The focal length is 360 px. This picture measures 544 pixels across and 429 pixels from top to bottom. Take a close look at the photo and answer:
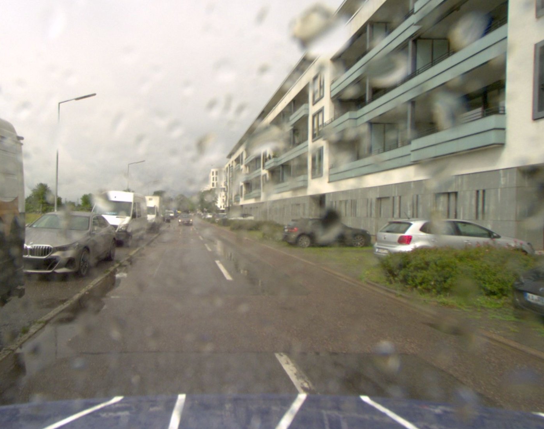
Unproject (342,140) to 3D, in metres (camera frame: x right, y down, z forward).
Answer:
(5.43, -6.18, 32.62)

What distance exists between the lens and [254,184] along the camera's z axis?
226 feet

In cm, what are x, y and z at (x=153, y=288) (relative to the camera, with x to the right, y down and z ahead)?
(-260, 163, 741)

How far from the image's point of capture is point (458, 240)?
1079 centimetres

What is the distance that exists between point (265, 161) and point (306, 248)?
40.3m

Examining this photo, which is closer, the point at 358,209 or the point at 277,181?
the point at 358,209

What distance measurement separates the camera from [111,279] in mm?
8325

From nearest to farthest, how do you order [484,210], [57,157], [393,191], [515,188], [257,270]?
1. [257,270]
2. [515,188]
3. [484,210]
4. [57,157]
5. [393,191]

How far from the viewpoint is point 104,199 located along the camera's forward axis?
50.4 feet

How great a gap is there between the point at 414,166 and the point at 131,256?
15.8 metres

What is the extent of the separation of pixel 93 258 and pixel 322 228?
37.1 feet

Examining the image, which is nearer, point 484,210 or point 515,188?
point 515,188

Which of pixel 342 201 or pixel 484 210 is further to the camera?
pixel 342 201

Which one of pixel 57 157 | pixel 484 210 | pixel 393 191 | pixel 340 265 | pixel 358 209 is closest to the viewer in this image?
pixel 340 265

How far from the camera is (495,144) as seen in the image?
1598cm

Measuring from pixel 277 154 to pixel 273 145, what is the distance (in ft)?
14.0

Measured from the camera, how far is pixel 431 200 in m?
20.2

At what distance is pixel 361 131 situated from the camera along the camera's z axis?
2944cm

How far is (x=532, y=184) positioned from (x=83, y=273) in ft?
52.3

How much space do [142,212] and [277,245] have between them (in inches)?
290

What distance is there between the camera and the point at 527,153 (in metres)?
15.4

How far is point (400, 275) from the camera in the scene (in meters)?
8.21

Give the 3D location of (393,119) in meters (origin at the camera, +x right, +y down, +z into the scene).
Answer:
(7.38, -6.19, 26.03)
